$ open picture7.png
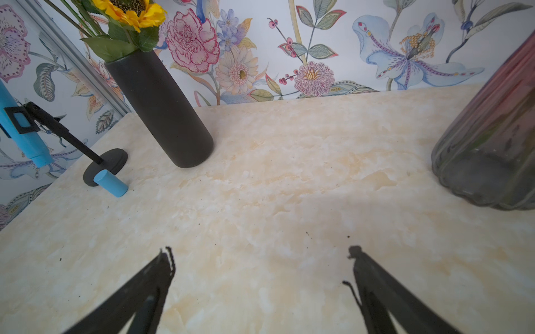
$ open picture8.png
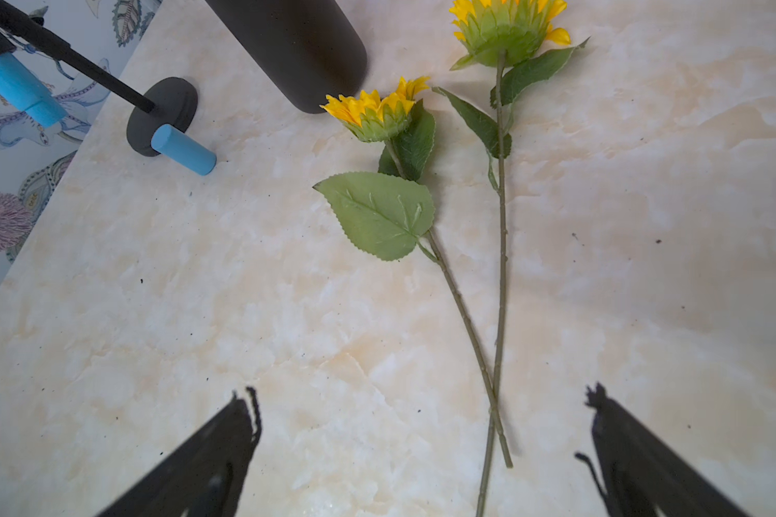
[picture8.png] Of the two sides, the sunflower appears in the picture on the right.
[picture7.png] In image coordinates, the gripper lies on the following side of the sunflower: right.
